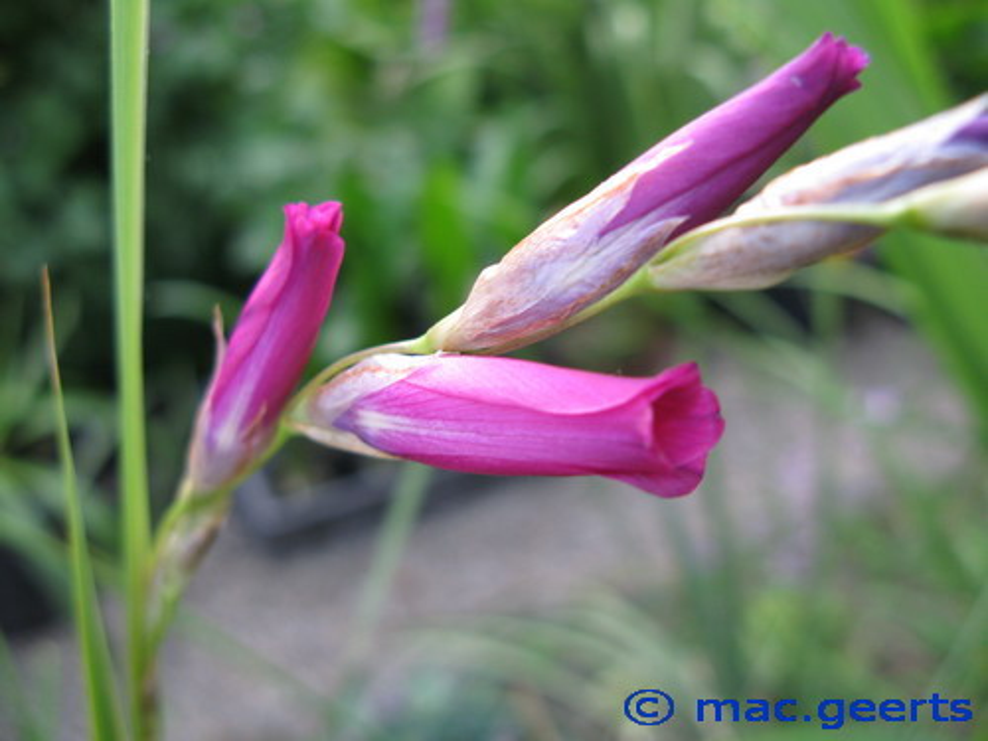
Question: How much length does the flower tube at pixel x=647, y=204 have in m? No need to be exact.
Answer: 0.04 m.

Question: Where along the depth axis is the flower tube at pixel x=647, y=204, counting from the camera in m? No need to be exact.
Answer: 0.12 m.

